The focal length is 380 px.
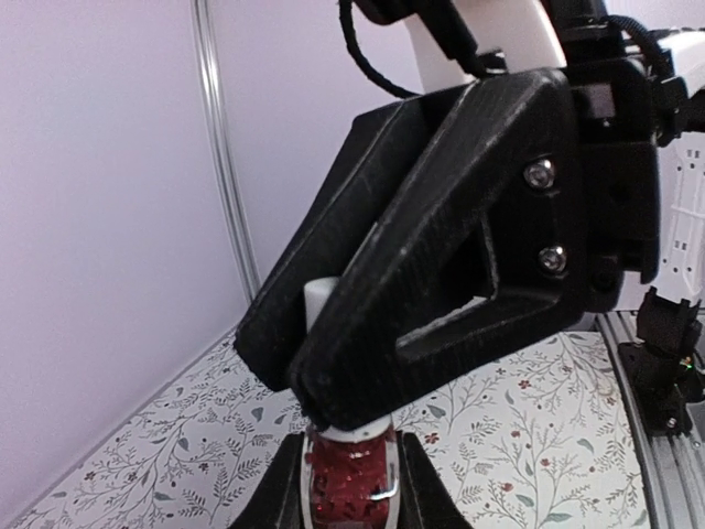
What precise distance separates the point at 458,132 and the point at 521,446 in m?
0.43

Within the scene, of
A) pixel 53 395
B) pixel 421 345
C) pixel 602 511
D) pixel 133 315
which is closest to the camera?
pixel 421 345

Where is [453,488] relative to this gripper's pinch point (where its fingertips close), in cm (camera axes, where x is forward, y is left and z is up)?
(24.6, -11.1, -19.3)

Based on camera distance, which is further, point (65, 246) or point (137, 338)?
point (137, 338)

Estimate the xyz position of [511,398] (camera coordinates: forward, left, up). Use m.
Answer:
(0.453, -0.220, -0.188)

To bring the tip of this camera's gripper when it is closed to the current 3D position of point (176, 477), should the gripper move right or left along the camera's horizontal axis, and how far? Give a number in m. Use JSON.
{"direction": "left", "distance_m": 0.220}

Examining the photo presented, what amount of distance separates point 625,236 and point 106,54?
2.315 feet

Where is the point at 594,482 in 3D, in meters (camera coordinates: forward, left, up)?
(0.294, -0.263, -0.239)

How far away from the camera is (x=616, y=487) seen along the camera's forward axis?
0.28 m

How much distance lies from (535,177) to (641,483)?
42.5 centimetres

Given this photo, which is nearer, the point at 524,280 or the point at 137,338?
the point at 524,280

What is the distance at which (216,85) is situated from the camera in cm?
70.6

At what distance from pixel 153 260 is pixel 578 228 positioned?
2.178ft

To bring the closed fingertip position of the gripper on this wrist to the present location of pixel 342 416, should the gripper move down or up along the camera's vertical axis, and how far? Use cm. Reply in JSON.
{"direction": "up", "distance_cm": 2.6}

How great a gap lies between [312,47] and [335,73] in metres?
0.07

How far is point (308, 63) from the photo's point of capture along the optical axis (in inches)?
24.78

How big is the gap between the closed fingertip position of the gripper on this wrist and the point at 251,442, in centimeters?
42.2

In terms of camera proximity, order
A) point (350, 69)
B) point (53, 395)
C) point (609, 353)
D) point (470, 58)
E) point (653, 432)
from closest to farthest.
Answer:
point (470, 58) → point (653, 432) → point (53, 395) → point (609, 353) → point (350, 69)

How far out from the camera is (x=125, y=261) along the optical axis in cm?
54.9

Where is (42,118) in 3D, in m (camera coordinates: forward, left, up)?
(0.390, 0.441, 0.203)

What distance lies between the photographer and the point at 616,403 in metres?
0.39

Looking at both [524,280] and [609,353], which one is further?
[609,353]

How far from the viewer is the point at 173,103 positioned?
63.1 centimetres

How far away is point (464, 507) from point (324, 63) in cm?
70.0

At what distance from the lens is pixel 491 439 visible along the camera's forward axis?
0.40 meters

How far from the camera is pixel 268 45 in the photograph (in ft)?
2.11

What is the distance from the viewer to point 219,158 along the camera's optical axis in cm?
75.3
